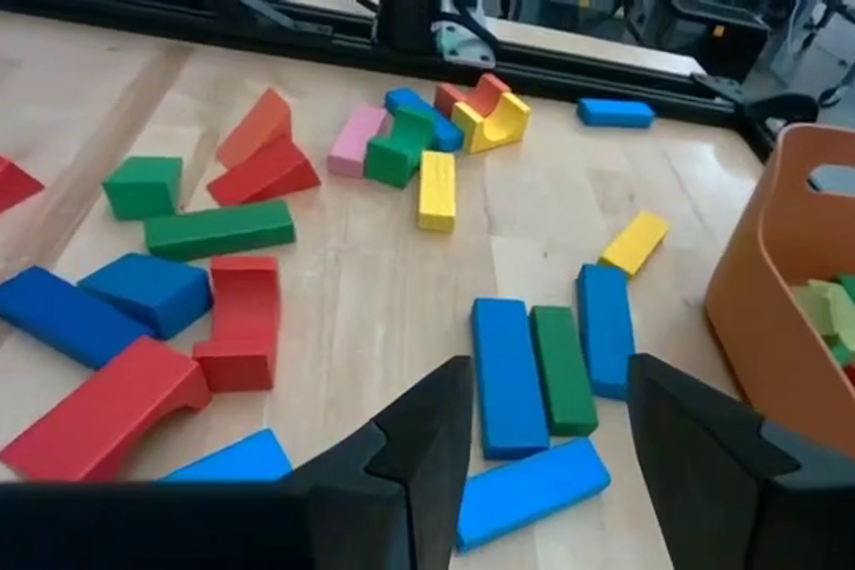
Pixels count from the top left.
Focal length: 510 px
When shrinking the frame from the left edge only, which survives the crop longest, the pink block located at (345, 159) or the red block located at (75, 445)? The pink block.
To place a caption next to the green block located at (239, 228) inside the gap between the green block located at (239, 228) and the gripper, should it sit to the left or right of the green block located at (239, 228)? Right.
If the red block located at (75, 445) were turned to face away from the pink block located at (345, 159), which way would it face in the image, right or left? Left.
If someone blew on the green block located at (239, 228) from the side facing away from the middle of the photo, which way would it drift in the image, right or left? Right.
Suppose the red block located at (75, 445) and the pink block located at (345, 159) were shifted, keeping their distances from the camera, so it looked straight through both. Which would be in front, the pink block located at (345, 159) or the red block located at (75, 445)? The red block.
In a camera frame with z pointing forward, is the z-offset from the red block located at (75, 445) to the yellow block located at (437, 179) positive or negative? Positive.
